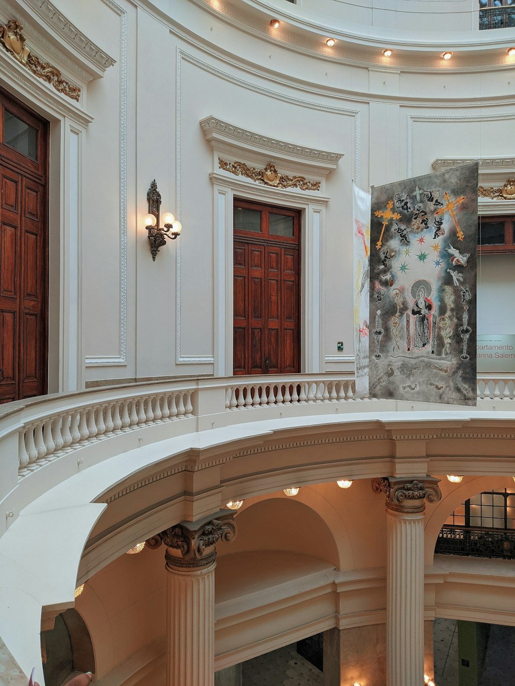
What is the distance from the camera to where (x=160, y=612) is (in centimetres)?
720

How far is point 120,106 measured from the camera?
7.20 metres

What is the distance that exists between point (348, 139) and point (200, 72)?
11.1ft

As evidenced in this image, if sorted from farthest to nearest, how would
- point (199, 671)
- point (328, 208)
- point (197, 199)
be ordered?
point (328, 208) > point (197, 199) > point (199, 671)

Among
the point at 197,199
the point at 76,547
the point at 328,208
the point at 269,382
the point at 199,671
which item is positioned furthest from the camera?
the point at 328,208

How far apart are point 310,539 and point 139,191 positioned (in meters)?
6.98

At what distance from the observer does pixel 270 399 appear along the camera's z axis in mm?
7035

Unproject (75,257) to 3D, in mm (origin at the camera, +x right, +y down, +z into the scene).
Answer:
(-2261, -1068, 6414)

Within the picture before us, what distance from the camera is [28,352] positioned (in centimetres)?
594

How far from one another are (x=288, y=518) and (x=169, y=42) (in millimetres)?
8525

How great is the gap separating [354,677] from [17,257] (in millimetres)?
8953

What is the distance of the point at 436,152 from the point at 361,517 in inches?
299

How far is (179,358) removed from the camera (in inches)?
320

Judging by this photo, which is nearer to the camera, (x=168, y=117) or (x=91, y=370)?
(x=91, y=370)

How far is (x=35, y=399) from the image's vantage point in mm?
3391

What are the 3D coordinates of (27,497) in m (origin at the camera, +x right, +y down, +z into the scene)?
(-1.40, 0.94, 3.13)

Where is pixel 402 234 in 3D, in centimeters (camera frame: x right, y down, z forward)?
(180, -134, 639)

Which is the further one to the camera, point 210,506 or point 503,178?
point 503,178

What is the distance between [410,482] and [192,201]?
5.75 m

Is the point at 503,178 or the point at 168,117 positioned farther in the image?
the point at 503,178

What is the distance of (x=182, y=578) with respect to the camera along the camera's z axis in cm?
590

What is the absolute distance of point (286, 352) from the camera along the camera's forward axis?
9.98m

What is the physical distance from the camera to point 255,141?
358 inches
